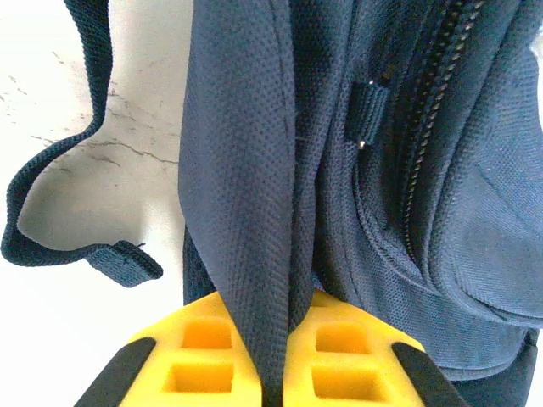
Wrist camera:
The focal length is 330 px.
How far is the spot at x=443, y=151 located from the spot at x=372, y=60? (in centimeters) 3.1 cm
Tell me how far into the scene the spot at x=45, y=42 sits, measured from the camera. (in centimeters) 9.5 cm
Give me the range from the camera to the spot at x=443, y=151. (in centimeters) 8.9 cm
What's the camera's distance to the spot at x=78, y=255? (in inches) 4.1 in
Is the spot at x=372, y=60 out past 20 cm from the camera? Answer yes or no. no
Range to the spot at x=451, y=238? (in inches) 4.1 in
